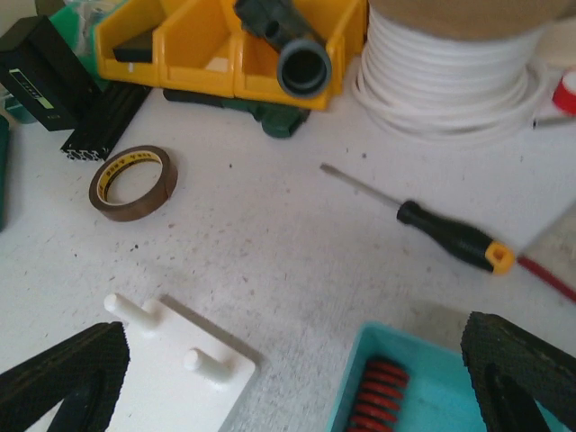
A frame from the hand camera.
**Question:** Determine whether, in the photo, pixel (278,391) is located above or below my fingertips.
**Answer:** below

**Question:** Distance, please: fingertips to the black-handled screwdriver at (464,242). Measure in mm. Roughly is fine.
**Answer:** roughly 231 mm

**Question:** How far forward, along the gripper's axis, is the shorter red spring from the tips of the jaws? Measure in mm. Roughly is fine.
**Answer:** roughly 87 mm

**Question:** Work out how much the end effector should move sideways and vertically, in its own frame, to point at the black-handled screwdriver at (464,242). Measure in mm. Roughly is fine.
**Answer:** 139 mm right, 72 mm down

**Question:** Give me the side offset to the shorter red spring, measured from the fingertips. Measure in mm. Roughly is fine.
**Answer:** 63 mm right

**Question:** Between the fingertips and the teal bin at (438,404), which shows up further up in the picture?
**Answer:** the fingertips

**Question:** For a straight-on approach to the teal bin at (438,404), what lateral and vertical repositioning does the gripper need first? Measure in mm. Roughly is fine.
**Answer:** 104 mm right, 153 mm down

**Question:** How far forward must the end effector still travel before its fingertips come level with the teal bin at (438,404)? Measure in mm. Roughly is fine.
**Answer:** roughly 87 mm

